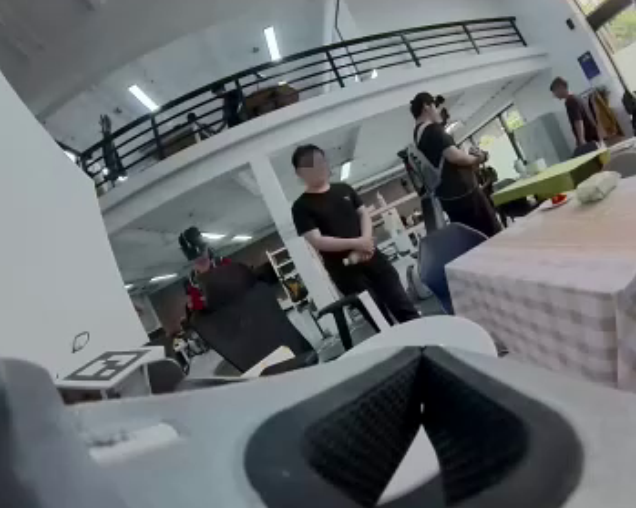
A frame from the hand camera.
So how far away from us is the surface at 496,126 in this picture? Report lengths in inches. 171.8 inches.
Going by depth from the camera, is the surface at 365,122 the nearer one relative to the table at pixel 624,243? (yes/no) no
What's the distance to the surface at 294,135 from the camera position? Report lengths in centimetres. 330.2 centimetres or so.
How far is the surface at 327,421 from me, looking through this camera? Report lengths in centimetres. Looks like 6.8 centimetres.
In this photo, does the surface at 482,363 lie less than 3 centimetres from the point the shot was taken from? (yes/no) no
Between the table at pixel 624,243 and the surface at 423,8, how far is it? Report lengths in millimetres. Estimated: 5263 millimetres.
